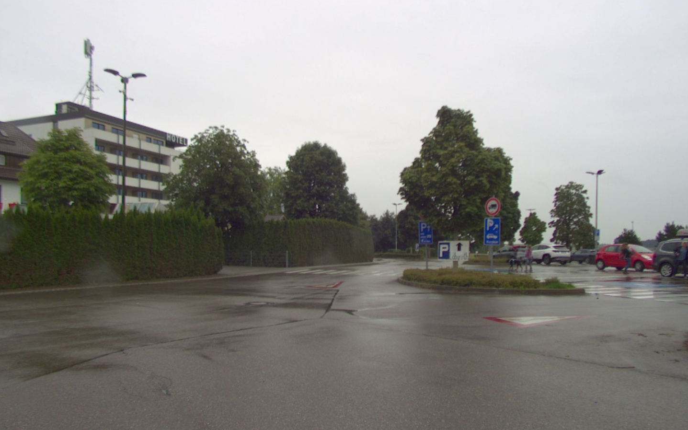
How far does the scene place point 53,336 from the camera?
1741 centimetres

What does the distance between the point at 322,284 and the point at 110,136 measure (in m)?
60.0

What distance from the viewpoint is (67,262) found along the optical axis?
18.0m

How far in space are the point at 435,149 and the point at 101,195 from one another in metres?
14.7

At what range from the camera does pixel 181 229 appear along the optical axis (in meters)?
21.9

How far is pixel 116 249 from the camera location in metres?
19.5

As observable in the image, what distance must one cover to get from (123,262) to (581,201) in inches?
2621

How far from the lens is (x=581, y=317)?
31.5 ft

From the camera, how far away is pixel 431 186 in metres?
17.2

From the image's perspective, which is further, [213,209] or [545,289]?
[213,209]

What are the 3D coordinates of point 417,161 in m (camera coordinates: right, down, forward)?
(2.82, -1.99, 18.66)

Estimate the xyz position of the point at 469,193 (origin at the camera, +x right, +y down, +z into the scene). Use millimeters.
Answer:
(5001, -825, 19391)

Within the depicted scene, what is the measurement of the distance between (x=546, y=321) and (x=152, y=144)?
76832 millimetres

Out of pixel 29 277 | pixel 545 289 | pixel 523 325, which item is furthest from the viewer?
pixel 29 277

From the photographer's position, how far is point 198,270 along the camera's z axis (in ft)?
73.8

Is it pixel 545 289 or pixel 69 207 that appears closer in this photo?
pixel 545 289

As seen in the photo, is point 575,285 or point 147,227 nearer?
point 575,285

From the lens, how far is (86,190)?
66.6ft

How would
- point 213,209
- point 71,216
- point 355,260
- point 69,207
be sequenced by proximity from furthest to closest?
point 355,260 → point 213,209 → point 69,207 → point 71,216

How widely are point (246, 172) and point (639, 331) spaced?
24220mm

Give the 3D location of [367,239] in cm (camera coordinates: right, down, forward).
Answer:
(204, 210, 4230)

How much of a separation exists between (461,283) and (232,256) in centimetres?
1788

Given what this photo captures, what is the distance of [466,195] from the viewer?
63.5 ft
